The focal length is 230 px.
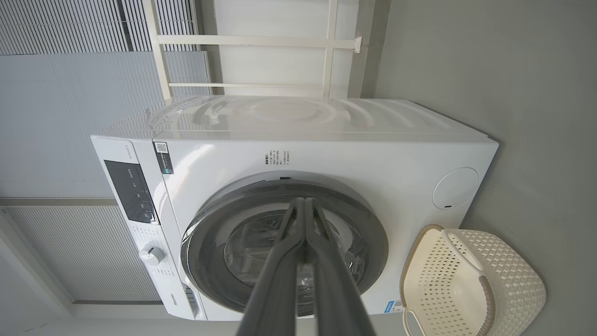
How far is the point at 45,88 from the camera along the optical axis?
103.0 cm

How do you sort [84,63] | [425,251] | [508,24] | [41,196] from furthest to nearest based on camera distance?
[41,196], [84,63], [425,251], [508,24]

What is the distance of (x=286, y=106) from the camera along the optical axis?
59.8 cm

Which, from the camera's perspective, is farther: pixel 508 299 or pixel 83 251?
pixel 83 251

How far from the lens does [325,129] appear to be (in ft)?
1.503

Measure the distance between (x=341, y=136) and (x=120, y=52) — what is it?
112.0 centimetres

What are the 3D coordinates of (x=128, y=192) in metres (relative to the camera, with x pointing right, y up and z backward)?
(-0.345, -0.053, -0.460)

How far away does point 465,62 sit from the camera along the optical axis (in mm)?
517

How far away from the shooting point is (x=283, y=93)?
1077mm

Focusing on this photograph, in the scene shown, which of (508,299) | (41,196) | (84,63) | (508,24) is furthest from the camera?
(41,196)

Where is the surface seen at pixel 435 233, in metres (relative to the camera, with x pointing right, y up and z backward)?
(0.300, -0.144, -0.494)

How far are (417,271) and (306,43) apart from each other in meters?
0.890

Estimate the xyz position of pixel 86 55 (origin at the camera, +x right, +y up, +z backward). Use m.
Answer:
(-0.943, 0.496, -0.978)

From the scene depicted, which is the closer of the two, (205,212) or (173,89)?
(205,212)

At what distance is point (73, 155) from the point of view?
3.916ft

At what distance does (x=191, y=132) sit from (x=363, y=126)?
0.340 m

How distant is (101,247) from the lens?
1488 millimetres

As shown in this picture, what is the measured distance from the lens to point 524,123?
0.383 metres

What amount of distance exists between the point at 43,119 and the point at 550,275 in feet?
6.251

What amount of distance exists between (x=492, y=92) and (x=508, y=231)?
27.5 centimetres

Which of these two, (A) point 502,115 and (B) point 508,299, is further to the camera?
(A) point 502,115

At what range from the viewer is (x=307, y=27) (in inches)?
38.24

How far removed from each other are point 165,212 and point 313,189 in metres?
0.322
